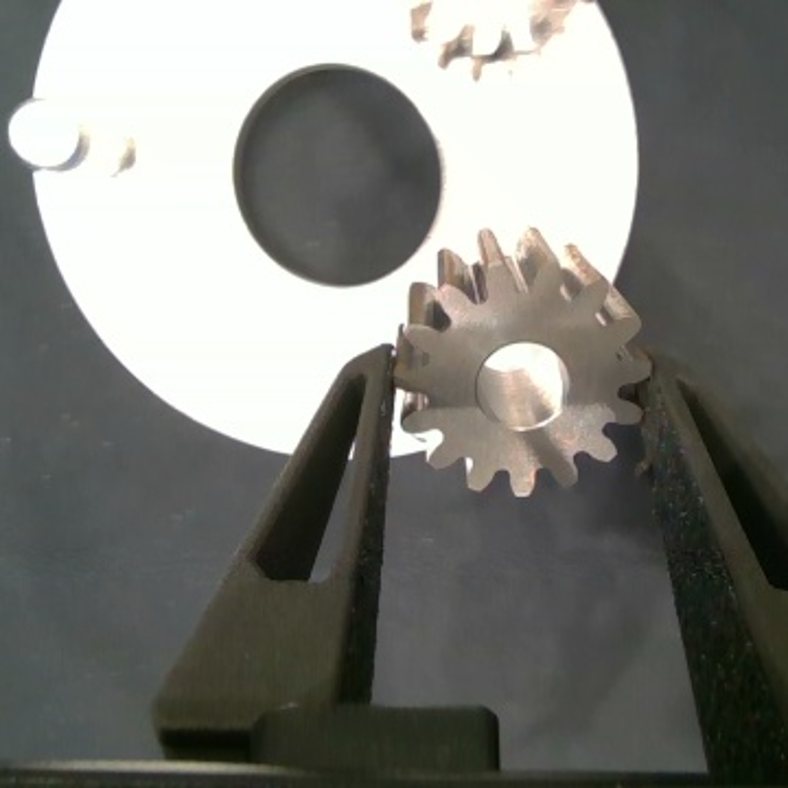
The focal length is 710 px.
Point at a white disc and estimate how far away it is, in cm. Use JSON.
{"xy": [171, 261], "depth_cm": 16.5}
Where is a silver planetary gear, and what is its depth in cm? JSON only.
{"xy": [519, 395], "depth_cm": 11.6}
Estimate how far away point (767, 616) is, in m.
0.07
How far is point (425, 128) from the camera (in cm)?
16.7
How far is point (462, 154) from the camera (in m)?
0.16
